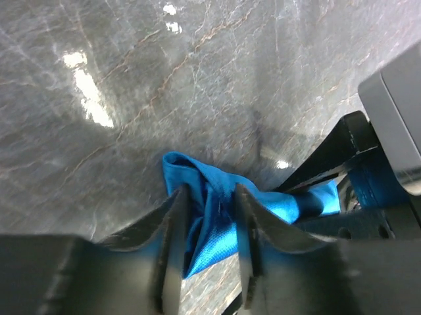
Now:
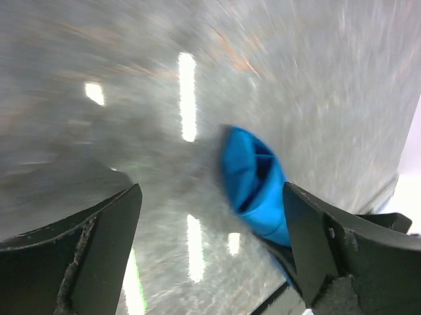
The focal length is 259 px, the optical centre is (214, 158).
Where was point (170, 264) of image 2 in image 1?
hidden
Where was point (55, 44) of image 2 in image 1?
out of view
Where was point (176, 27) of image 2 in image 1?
out of view
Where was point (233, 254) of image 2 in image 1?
hidden
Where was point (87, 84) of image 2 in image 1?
out of view
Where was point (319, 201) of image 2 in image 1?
on the gripper
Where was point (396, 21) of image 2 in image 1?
out of view
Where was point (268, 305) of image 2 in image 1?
hidden
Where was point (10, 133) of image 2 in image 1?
out of view
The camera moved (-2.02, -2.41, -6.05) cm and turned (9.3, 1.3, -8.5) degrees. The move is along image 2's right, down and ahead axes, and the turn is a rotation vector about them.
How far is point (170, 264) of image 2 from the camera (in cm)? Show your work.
Match in image 1: hidden, so can't triangulate
Estimated depth ~ 19.7 cm
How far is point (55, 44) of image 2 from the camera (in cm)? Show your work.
Match in image 1: out of view, so can't triangulate
Estimated depth ~ 10.8 cm
